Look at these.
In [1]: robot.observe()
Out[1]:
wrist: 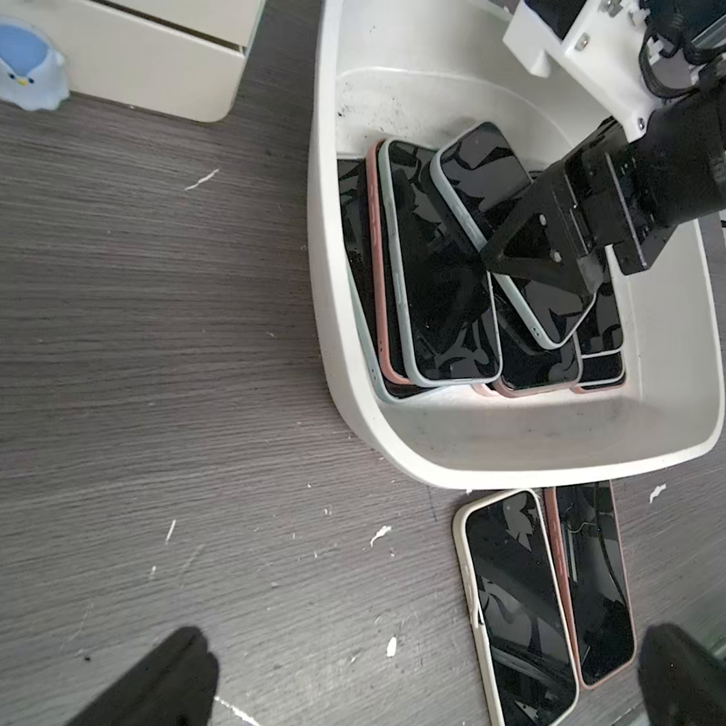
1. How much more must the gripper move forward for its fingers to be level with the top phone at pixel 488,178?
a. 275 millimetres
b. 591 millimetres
a
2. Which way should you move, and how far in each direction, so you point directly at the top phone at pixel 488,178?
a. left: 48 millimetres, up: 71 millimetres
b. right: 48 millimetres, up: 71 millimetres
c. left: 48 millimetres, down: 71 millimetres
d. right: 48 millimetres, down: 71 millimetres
b
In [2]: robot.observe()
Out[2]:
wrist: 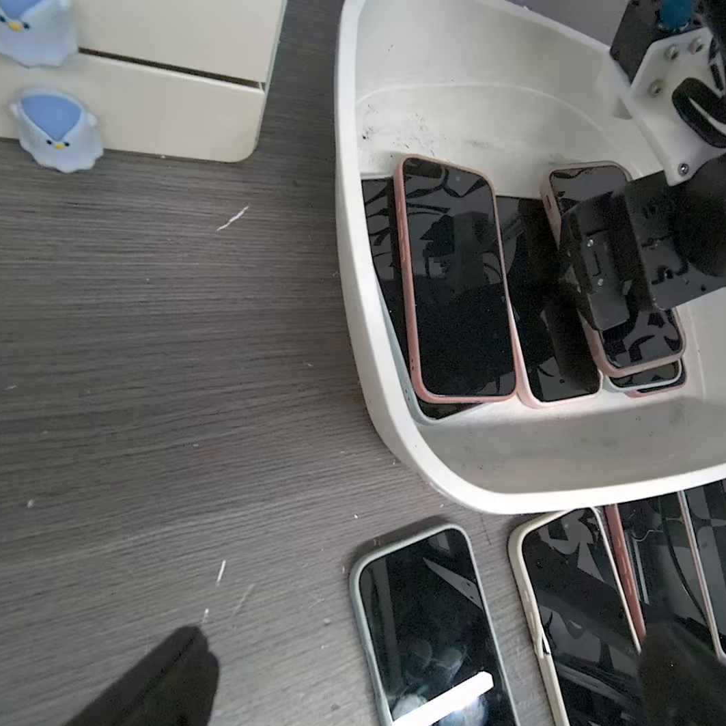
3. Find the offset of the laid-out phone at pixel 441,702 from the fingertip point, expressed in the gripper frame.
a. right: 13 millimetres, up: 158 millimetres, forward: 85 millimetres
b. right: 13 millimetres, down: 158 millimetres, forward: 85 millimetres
b
